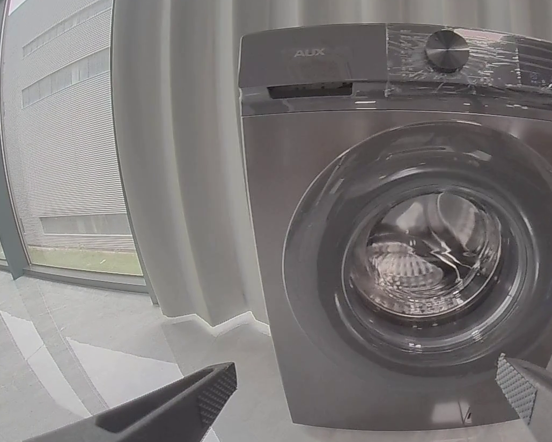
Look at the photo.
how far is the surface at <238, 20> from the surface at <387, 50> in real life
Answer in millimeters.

601

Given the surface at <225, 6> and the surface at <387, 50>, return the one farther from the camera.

surface at <225, 6>

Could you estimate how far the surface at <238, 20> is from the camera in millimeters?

725

